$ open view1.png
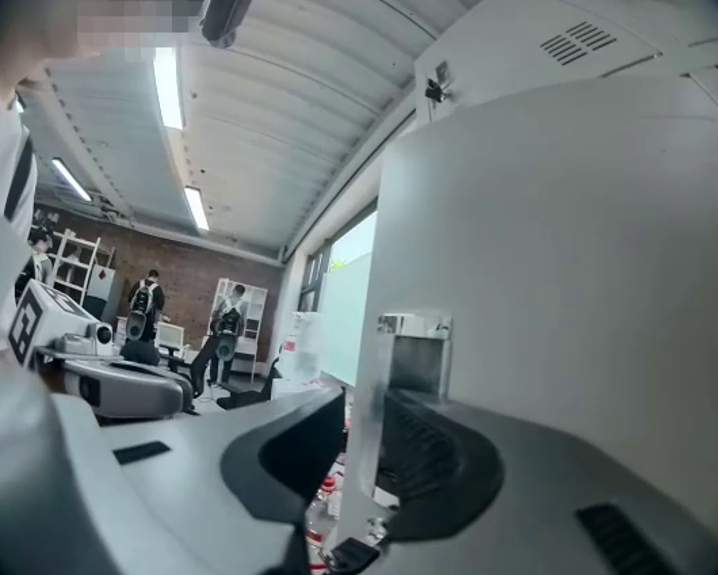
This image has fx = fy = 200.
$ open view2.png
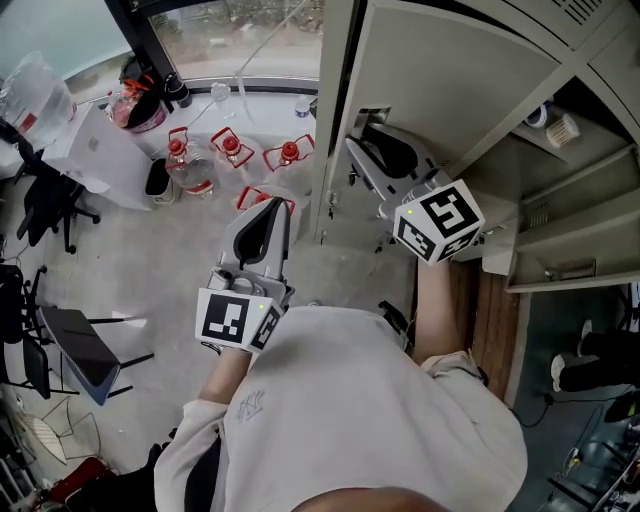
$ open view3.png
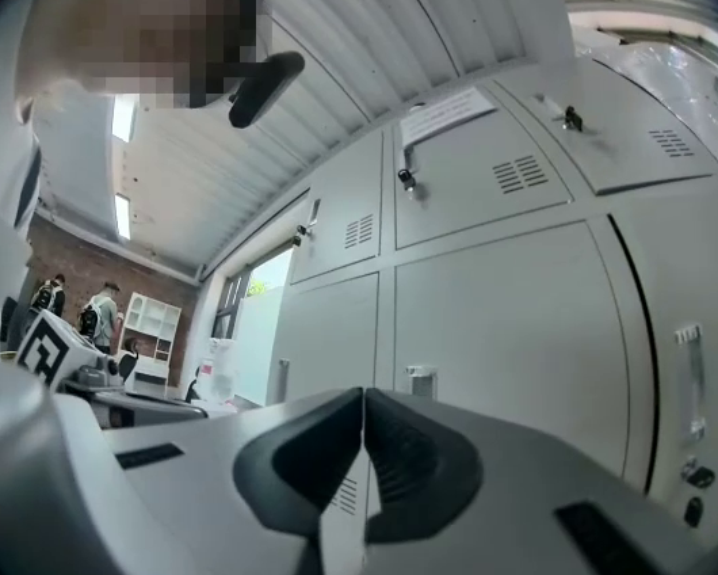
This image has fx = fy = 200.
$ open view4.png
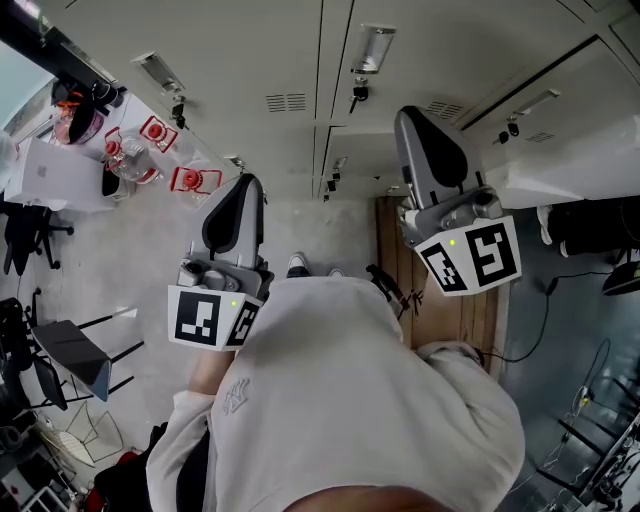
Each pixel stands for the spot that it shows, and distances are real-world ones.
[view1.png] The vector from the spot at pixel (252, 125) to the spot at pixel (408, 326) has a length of 234 cm.
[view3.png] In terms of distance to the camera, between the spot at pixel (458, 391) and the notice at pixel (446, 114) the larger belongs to the notice at pixel (446, 114).
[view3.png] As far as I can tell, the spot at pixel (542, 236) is 18 cm from the camera.
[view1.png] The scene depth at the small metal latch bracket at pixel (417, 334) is 10 cm.
